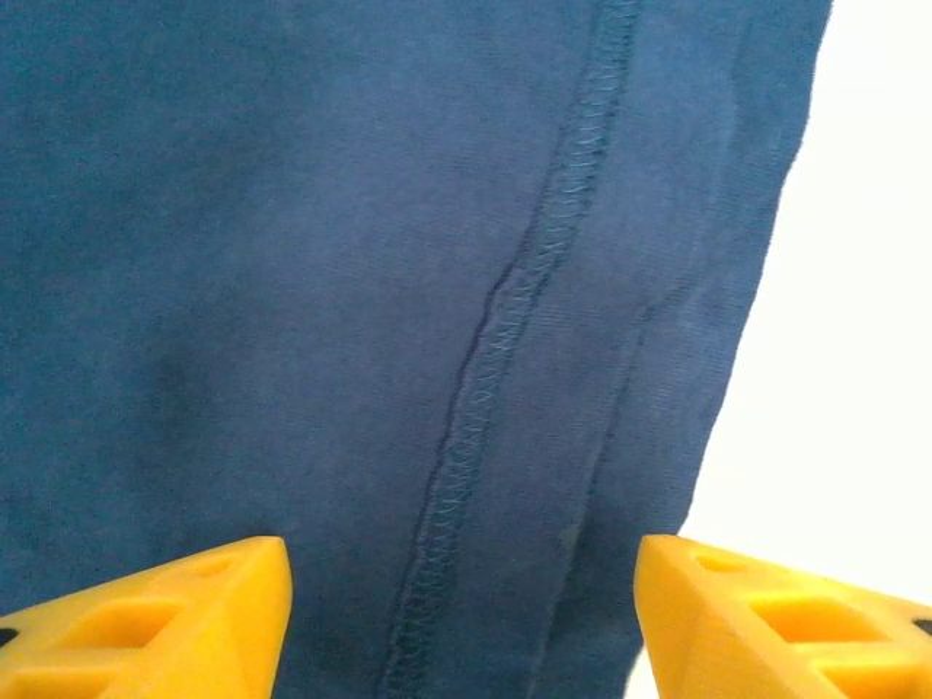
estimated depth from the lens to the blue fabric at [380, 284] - 10 cm.
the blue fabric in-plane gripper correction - 1 cm left; 4 cm up.
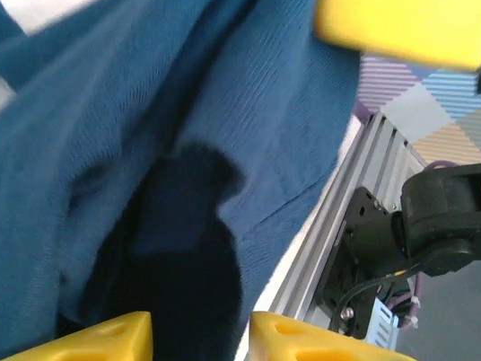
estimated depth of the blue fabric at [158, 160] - 8 cm.
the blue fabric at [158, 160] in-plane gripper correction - 1 cm left; 5 cm up.
